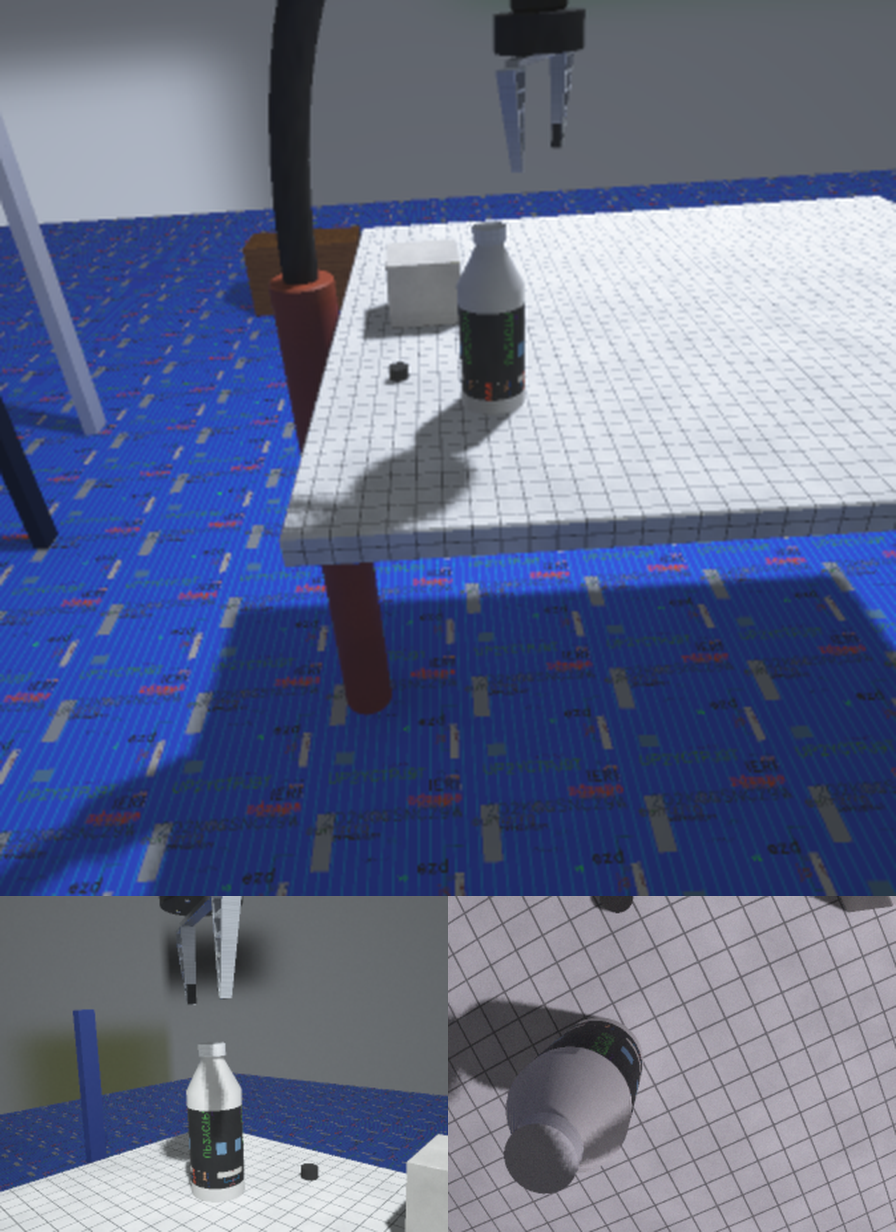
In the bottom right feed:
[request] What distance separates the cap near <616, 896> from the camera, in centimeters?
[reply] 31.7cm
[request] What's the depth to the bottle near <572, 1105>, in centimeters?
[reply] 21.2cm
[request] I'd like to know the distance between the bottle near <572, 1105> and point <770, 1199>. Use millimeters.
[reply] 224mm
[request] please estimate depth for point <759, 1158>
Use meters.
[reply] 0.373m
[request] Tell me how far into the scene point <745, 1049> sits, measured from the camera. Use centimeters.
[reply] 35.4cm
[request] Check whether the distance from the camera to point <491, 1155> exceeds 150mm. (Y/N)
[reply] Y
